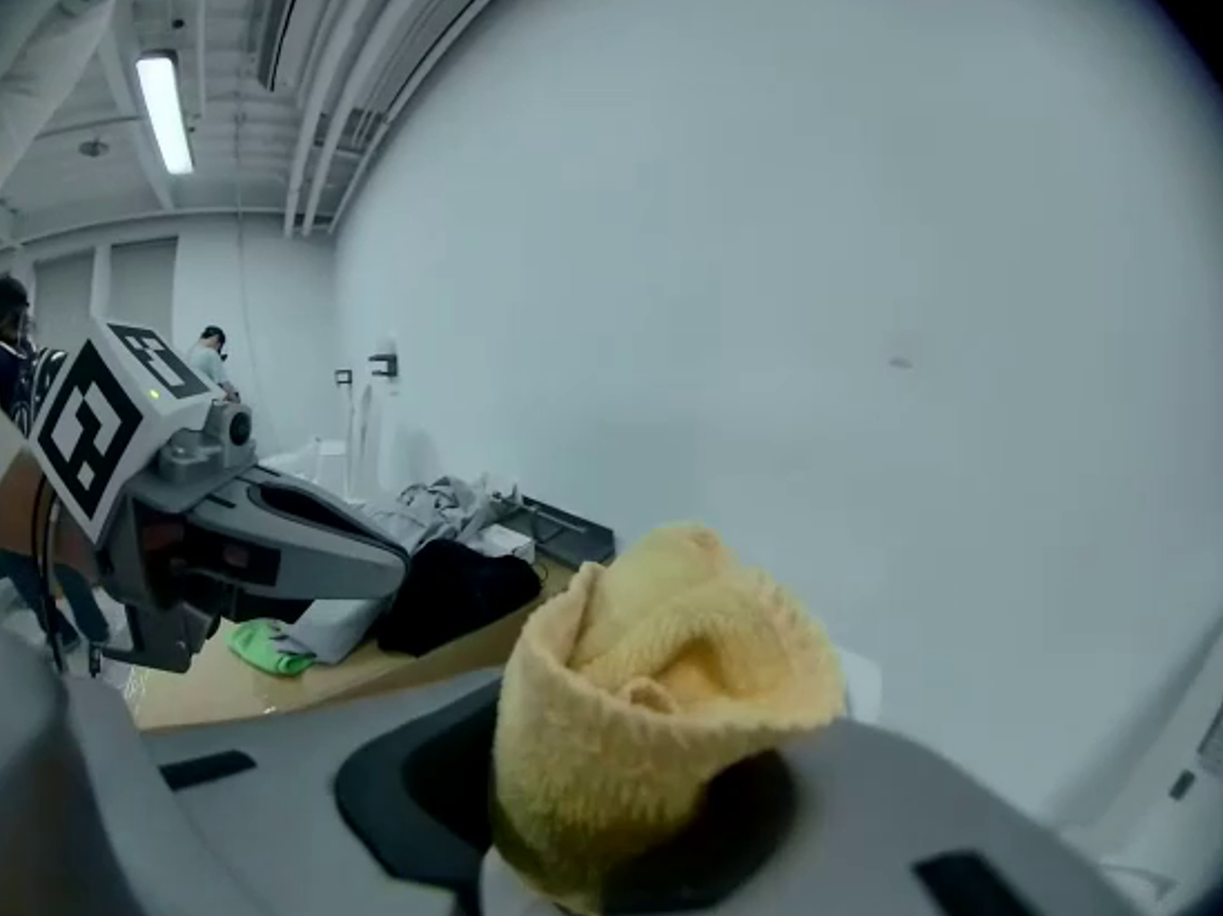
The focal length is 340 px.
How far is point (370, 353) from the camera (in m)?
1.653
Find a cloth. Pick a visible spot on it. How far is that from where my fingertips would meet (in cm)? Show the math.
Where the fingertips would meet: at (547, 660), depth ≈ 10.7 cm
Cloth: at (455, 591), depth ≈ 43.1 cm
Ahead = object depth - fingertip depth = 43.1 - 10.7 = 32.4 cm
Right of the fingertips ≈ -14.5 cm
Down from the fingertips ≈ 6.7 cm
Total distance = sqrt(ahead^2 + right^2 + down^2) = sqrt(32.4^2 + (-14.5)^2 + 6.7^2) = 36.1 cm
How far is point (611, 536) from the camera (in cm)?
64.1
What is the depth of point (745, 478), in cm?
43.9
